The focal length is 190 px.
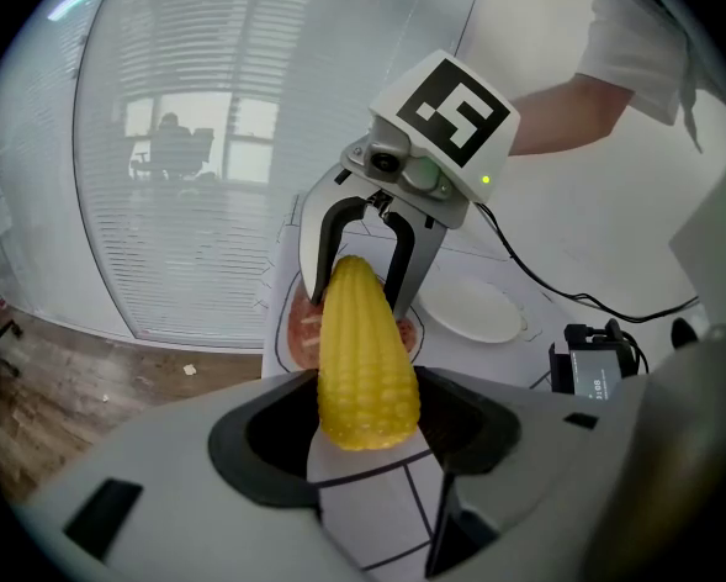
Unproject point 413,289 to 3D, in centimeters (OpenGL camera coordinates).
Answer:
(4.0, 0.1, -14.3)

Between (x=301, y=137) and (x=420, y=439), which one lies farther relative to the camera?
(x=301, y=137)

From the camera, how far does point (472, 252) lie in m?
0.428

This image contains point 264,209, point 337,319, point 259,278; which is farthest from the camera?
point 259,278

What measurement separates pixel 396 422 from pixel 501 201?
68.8 cm

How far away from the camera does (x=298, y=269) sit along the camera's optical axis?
0.621ft

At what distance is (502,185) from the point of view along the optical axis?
46.8 centimetres

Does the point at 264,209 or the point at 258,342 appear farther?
the point at 258,342

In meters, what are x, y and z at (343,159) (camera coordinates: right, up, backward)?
(-0.014, 0.095, -0.117)

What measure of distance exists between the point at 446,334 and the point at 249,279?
23.55 inches

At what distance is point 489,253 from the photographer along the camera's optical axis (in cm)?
47.5

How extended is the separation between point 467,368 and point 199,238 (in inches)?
25.98

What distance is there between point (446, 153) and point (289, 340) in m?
0.159

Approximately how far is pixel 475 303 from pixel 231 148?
1.891 ft

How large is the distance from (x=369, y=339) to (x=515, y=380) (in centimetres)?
17.5

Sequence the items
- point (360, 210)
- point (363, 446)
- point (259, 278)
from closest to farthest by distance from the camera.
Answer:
1. point (363, 446)
2. point (360, 210)
3. point (259, 278)

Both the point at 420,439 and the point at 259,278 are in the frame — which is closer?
the point at 420,439

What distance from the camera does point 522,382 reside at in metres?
0.148

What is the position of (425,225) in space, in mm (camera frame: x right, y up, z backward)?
(48, 50, -131)

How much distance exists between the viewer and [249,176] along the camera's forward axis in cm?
36.8

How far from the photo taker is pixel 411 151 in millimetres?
100

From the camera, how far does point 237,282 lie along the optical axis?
549 millimetres

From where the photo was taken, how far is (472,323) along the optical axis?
18.9 centimetres
